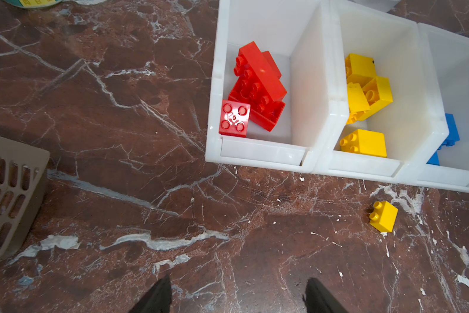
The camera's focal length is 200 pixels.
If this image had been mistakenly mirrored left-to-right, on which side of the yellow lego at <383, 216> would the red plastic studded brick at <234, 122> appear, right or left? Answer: Right.
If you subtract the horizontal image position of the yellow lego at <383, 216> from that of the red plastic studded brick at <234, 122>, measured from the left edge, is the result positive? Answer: No.
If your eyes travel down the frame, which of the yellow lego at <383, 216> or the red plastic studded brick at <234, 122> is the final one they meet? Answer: The yellow lego.
